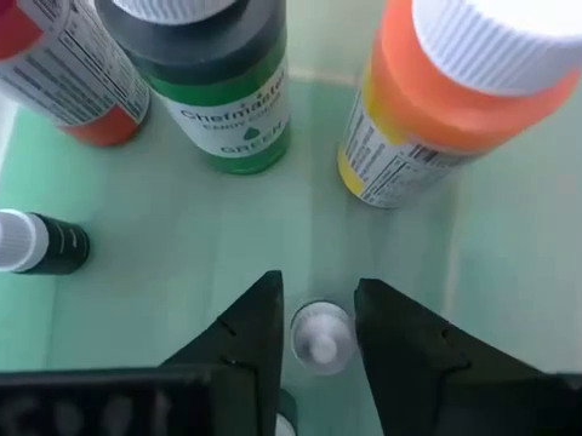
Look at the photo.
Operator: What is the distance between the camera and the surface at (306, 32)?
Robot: 14.7cm
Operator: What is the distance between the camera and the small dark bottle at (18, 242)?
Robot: 10.5cm
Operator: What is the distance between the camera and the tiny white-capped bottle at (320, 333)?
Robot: 9.2cm
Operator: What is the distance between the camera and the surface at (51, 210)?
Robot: 13.8cm
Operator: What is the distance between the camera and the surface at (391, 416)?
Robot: 8.1cm
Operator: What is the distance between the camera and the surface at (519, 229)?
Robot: 13.4cm
